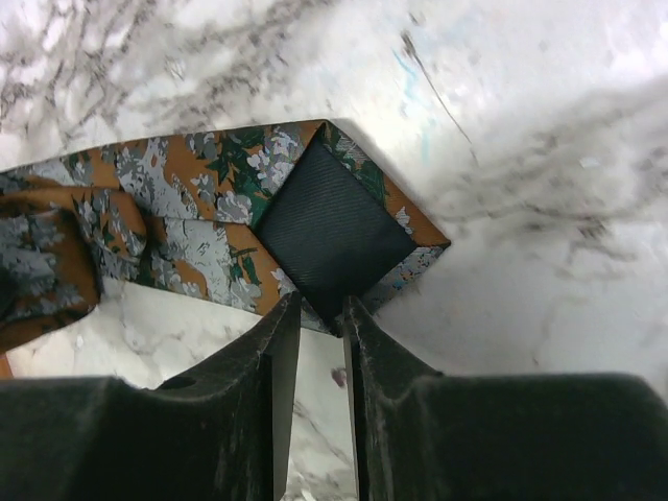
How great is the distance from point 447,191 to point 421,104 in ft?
0.09

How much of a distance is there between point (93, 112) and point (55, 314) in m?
0.11

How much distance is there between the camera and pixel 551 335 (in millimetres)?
120

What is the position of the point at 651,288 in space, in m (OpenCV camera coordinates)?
(0.081, 0.009, 0.104)

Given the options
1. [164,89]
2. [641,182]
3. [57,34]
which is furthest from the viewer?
[57,34]

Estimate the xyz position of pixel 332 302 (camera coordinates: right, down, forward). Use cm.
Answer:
(-0.2, 1.8, 15.1)

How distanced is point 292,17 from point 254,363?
11.1 centimetres

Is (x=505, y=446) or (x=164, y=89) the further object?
(x=164, y=89)

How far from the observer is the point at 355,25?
12.4cm

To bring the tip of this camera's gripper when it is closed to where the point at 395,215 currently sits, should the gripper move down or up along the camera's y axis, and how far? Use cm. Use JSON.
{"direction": "up", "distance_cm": 3.2}

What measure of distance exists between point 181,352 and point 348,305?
0.401 ft

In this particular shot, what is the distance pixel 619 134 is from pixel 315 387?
5.45 inches

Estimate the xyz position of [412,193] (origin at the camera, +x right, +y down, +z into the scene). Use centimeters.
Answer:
(2.4, -1.9, 12.9)

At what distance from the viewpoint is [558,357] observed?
0.396 ft

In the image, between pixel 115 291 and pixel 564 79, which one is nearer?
pixel 564 79

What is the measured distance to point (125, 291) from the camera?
0.23m

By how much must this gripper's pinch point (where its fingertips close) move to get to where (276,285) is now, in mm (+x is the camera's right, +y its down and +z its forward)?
(-18, -7, 11)

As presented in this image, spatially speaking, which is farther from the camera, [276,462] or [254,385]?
[276,462]

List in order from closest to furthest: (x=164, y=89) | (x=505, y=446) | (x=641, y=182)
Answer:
(x=505, y=446) → (x=641, y=182) → (x=164, y=89)

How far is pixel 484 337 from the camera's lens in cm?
13.1

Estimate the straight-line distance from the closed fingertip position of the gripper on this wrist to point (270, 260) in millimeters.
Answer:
27

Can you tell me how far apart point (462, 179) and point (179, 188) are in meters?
0.12

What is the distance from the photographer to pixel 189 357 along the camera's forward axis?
21.3 cm

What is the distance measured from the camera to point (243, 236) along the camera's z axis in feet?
0.53

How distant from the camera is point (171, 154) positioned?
0.559 ft

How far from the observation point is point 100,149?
0.19 metres

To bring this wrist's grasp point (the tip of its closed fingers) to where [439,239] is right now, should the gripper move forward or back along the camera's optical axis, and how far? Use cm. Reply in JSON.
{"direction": "back", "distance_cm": 2.1}
